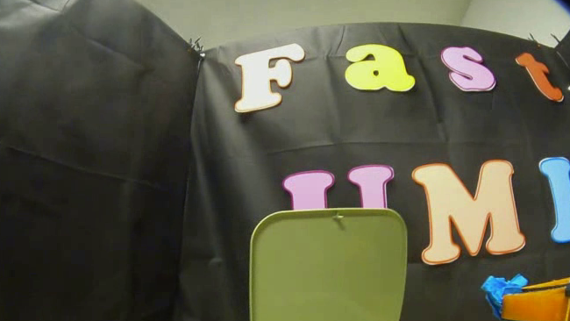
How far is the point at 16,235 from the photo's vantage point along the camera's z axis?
0.862ft

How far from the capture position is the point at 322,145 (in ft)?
2.689

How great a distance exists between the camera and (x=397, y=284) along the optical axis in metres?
0.291

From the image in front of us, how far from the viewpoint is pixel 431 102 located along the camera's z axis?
78.0cm

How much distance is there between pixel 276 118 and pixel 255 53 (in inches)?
14.52

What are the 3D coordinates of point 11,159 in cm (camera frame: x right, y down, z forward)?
(-42.6, -3.7, 28.4)

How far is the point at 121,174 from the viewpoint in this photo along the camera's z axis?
555 millimetres

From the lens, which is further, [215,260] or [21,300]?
[215,260]

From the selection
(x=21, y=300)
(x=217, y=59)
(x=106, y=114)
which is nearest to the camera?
(x=21, y=300)

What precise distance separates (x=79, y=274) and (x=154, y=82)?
2.085ft

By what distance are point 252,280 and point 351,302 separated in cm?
12.2

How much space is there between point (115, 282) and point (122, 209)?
0.192 metres

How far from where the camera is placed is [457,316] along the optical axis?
1.777 feet

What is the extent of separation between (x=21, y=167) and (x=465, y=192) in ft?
3.290

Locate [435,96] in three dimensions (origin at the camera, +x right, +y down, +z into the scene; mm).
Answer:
(484, -255, 782)

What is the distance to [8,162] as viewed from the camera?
276mm

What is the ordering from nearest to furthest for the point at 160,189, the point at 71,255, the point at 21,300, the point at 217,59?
the point at 21,300, the point at 71,255, the point at 160,189, the point at 217,59

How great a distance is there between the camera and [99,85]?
1.701ft

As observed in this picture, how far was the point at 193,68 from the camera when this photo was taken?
1.014 meters

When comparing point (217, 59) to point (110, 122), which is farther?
point (217, 59)

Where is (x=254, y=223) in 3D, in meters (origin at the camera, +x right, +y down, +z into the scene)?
(-0.088, 0.209, 0.792)

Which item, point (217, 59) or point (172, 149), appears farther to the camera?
point (217, 59)

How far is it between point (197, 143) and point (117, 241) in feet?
1.683
